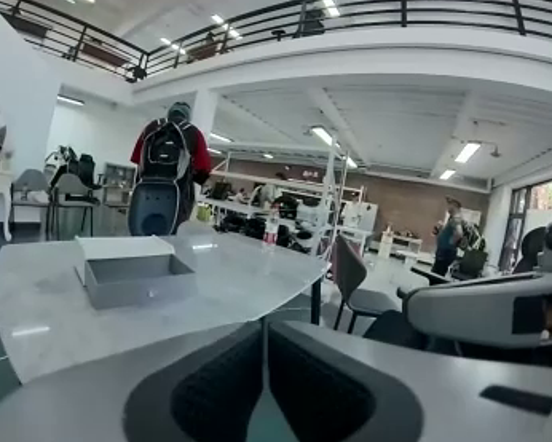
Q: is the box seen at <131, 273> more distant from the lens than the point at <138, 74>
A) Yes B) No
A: B) No
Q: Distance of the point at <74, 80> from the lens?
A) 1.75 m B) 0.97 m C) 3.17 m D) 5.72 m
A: C) 3.17 m
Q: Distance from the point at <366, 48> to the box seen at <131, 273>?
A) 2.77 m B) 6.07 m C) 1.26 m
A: A) 2.77 m
